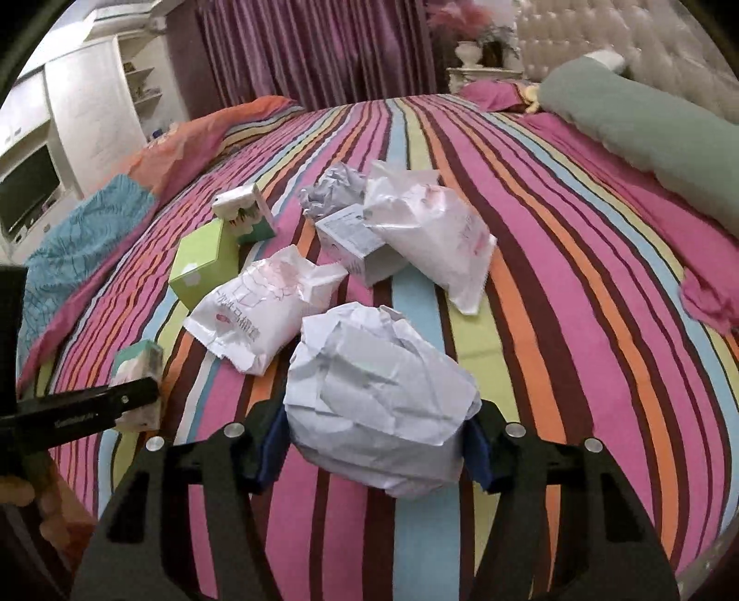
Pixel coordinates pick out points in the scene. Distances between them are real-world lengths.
> Pixel x=406, y=178 from pixel x=311, y=163, distance? Reply in plain English.
Approximately 36.7 centimetres.
> How far off is pixel x=420, y=524 from pixel x=287, y=155? Reply in plain English.
I'd say 67.2 centimetres.
> Is it the case that pixel x=311, y=163 lies farther from the camera than pixel x=406, y=178?
yep
